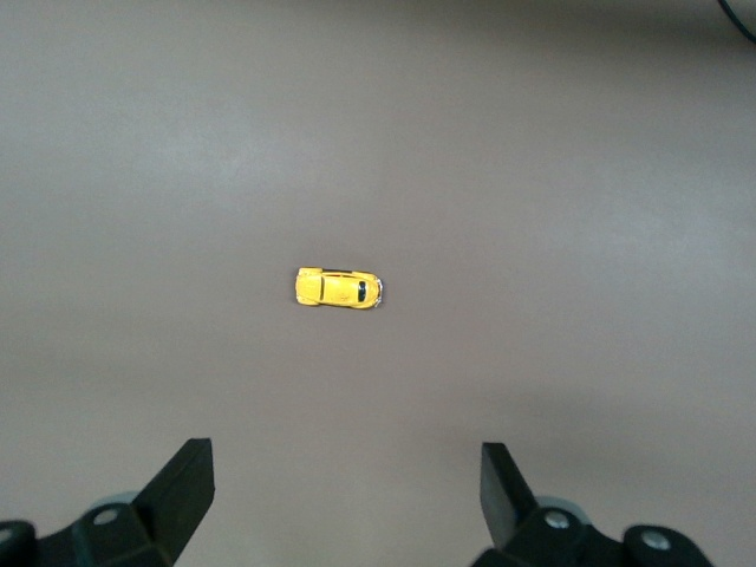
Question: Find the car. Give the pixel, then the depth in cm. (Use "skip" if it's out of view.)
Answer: (339, 288), 56 cm

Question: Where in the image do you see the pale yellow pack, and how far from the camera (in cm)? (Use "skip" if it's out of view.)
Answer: skip

